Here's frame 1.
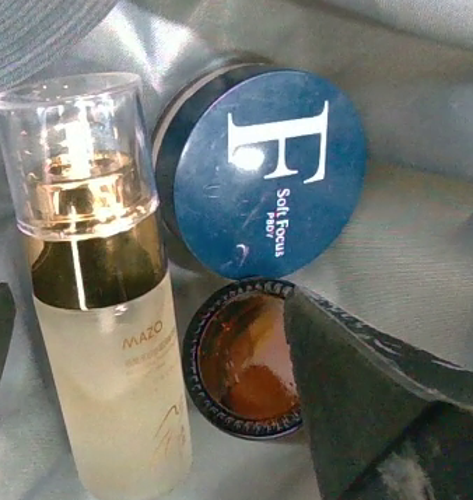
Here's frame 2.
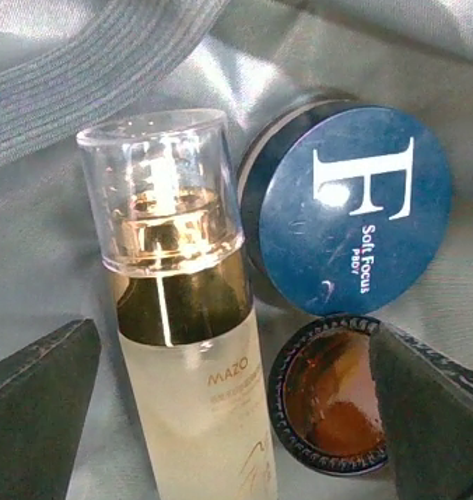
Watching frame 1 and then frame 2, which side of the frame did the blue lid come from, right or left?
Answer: left
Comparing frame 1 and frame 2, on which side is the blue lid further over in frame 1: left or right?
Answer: left
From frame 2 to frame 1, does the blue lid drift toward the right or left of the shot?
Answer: left
